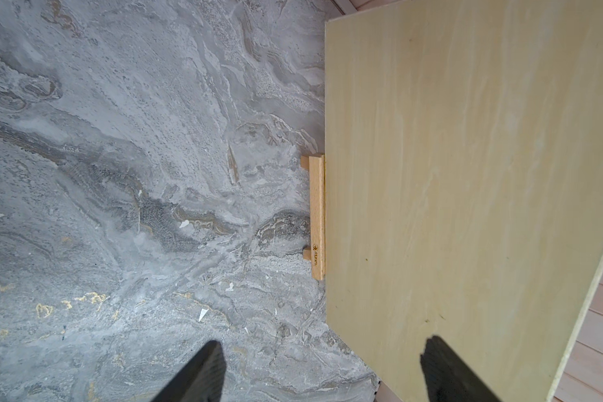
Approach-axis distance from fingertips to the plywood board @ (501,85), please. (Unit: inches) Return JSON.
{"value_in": 5.7}
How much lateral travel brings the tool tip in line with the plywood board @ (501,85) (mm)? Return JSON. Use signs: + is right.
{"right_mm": 127}
